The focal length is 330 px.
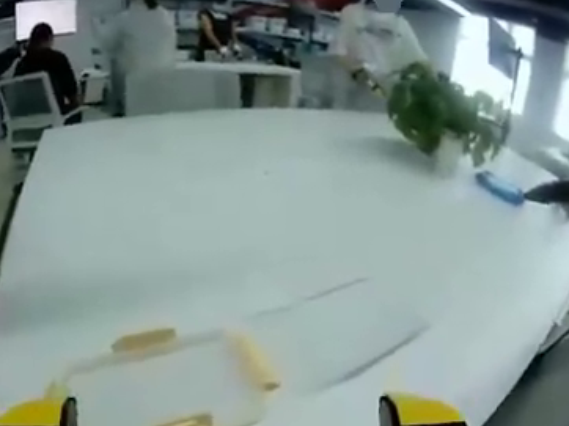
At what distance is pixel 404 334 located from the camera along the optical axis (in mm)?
359

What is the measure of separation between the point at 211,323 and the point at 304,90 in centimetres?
223.6

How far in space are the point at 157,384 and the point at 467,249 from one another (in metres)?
0.560

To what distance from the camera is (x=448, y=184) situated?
0.850 m

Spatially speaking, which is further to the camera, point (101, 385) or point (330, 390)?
point (330, 390)

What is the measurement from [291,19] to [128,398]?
5.166 meters

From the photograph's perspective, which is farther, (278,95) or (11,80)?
(278,95)

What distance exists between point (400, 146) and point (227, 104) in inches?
26.87

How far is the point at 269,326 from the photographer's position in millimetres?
342

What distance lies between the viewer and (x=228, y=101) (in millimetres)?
1281

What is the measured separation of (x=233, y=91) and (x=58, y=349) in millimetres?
1198

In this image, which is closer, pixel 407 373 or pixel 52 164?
pixel 407 373

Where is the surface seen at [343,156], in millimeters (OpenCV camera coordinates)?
(161, -153, 886)

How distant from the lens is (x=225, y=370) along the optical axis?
28.4 centimetres

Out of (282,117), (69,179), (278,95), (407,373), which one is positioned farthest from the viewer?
(278,95)

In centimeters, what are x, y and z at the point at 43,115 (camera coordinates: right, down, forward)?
(-149.4, -67.2, 165.2)

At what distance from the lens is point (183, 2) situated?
4235mm

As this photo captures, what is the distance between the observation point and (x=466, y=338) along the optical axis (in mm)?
361

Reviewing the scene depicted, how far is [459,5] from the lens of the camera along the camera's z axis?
4.323m

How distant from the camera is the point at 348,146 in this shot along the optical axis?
38.50 inches

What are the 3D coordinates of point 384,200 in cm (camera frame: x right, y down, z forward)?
(21.0, -2.9, 67.8)

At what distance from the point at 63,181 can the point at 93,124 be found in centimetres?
47.5

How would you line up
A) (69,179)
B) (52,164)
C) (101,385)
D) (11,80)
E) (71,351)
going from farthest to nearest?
1. (11,80)
2. (52,164)
3. (69,179)
4. (71,351)
5. (101,385)
